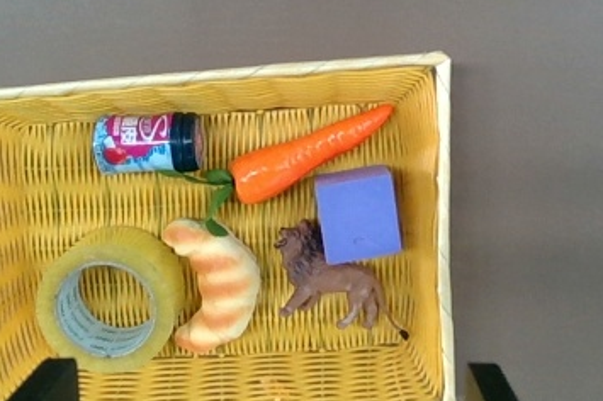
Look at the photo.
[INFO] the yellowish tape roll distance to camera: 54.5 centimeters.
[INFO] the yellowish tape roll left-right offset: Left: 16.4 centimeters.
